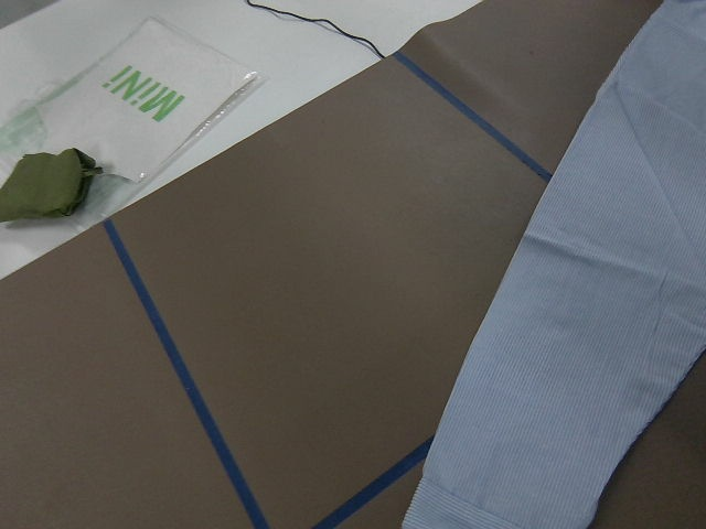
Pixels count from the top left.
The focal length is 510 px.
3D dist the spot at <363, 334> to the spot at <414, 490>:
0.138 meters
3D dist the spot at <207, 103> to the spot at <33, 181>:
0.273 meters
3D dist the spot at <46, 423> to the spot at <106, 212>:
0.336 meters
sensor-to-spot at <414, 490> distance:
0.401 meters
greater camera distance (the spot at <33, 181>, the spot at <363, 334>):
the spot at <33, 181>
